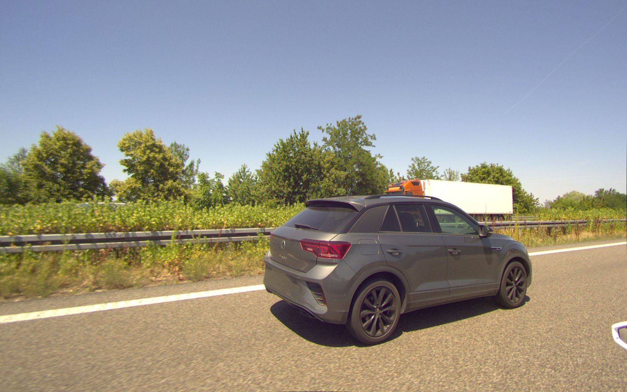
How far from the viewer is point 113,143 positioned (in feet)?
88.7

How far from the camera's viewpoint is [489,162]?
55.8m

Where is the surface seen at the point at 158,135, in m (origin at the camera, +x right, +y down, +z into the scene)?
(-14.32, -5.55, 29.31)

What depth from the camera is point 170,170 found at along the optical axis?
30.3 metres

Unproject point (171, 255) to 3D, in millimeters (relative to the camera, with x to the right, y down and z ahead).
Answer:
(-1080, 410, 2406)

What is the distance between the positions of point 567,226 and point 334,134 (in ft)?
103

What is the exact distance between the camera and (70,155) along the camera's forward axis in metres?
25.4

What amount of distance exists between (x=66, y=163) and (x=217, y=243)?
29345mm

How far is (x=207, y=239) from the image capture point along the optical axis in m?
2.58

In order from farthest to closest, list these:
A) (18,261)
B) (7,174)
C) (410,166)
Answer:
(410,166) > (7,174) > (18,261)

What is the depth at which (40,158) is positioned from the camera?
24.7m

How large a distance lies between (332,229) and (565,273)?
21.1 feet

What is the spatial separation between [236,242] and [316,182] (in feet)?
109

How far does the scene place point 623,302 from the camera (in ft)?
16.1

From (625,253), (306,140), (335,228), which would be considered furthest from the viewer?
(306,140)

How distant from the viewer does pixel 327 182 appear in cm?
3766

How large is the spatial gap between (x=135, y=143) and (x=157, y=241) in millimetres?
30333

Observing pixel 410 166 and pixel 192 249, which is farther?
pixel 410 166

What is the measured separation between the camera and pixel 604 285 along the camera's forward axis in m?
5.86

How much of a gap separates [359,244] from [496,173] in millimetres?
58717

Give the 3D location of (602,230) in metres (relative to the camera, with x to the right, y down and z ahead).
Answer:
(14.47, 1.56, 16.25)

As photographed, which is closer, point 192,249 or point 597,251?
point 192,249

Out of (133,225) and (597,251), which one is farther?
(597,251)
